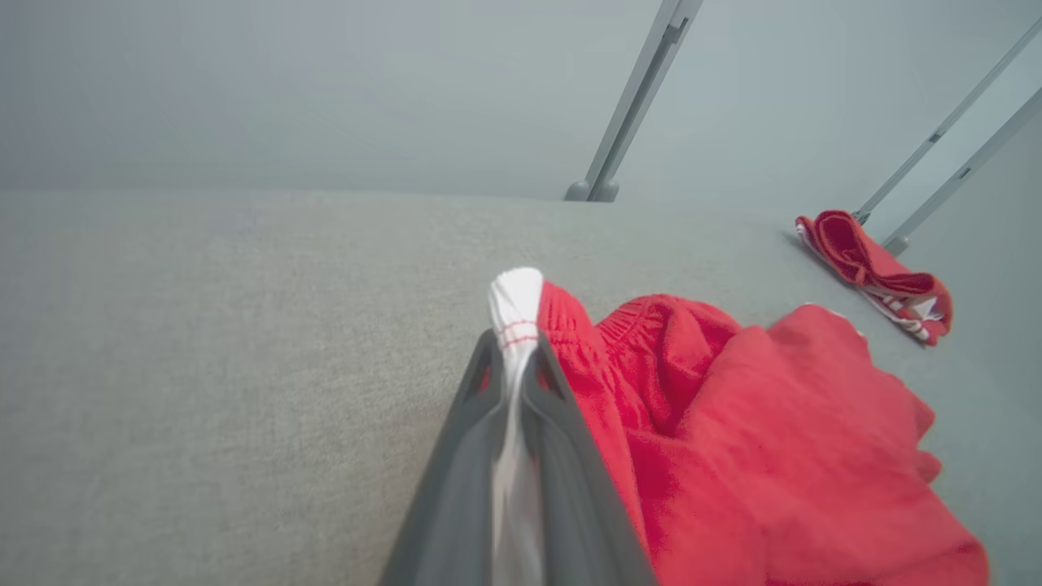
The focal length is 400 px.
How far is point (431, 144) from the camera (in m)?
0.543
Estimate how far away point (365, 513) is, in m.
0.128
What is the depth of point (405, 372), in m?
0.170
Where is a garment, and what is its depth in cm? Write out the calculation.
Position in the image: (906, 294)
Endpoints: (801, 216), (950, 325)
Span in pixels = √((950 − 801)² + (325 − 216)²) = 185 px
Actual span ≈ 17.9 cm
Distance = focal length × actual span / span in pixels = 400 × 17.9 / 185 = 38.7 cm
